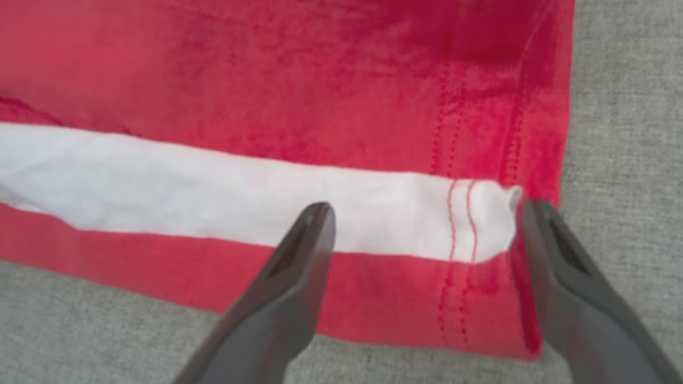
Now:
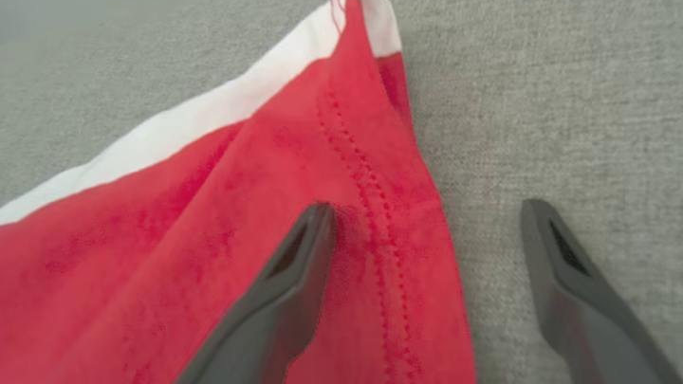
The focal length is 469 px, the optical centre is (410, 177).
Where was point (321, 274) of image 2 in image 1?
on the gripper
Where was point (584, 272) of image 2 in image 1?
on the gripper
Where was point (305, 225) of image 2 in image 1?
on the gripper
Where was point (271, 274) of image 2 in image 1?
on the gripper
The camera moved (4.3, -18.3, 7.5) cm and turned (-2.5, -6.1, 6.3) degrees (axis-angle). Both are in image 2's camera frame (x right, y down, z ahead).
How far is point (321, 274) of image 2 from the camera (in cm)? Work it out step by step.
In image 1: it moves with the camera, so can't triangulate
Depth ≈ 9.2 cm
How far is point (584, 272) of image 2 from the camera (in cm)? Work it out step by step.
In image 1: it moves with the camera, so can't triangulate
Depth ≈ 8.3 cm
